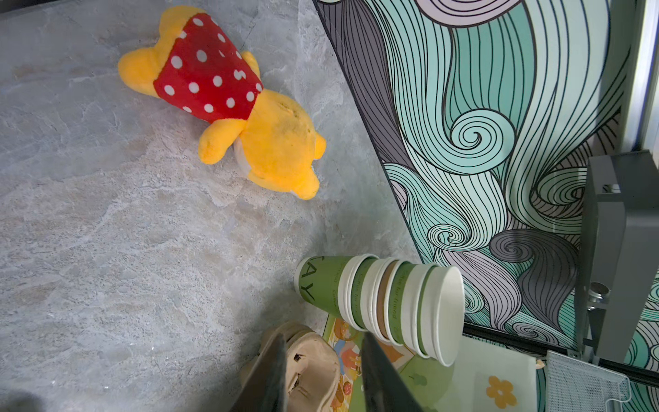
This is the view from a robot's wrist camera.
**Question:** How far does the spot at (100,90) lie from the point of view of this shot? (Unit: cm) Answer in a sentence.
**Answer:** Its depth is about 19.9 centimeters.

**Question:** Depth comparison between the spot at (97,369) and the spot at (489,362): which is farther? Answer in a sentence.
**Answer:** The spot at (489,362) is deeper.

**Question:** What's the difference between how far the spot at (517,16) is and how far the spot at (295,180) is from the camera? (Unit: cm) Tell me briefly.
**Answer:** Estimated 6.5 centimeters.

